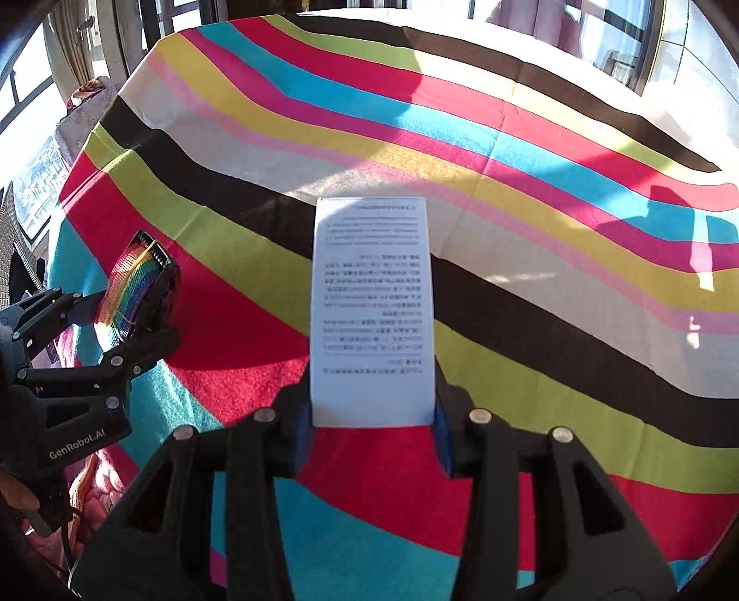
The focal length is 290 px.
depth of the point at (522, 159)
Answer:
0.267 m
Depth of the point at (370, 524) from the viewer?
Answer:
0.099 m
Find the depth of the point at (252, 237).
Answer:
0.190 m
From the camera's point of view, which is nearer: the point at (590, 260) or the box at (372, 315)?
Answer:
the box at (372, 315)
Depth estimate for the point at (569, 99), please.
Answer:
0.257 m
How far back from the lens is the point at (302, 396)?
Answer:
0.087 m
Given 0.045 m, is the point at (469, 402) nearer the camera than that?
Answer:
no
